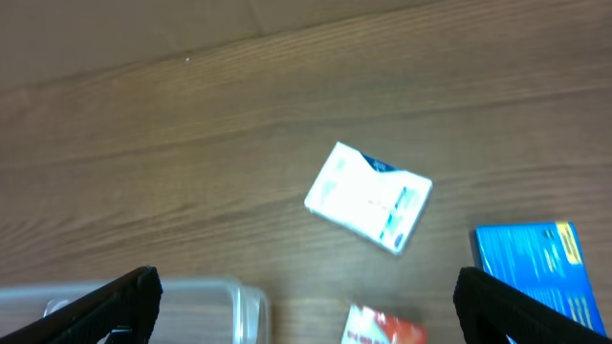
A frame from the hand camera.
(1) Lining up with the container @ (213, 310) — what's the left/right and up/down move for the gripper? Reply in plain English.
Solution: 10.3 cm to the left and 21.8 cm down to line up with the container.
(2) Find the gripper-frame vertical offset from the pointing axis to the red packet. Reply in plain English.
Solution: I'd say 17.8 cm down.
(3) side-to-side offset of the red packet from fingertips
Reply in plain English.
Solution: Should be 6.5 cm to the right.
